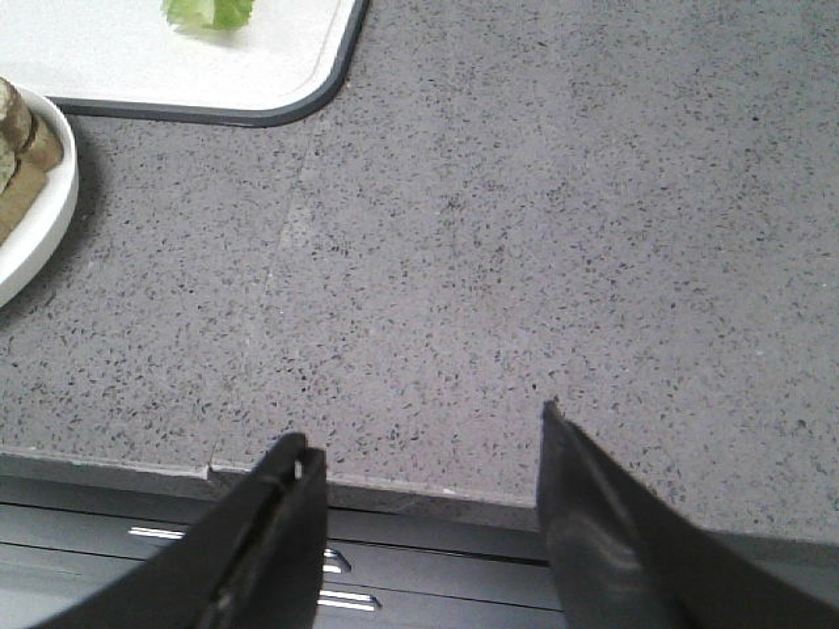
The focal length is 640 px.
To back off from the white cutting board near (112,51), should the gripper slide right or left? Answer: right
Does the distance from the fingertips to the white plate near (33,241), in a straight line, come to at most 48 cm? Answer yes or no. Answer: yes
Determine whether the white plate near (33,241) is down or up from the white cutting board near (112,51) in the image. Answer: down
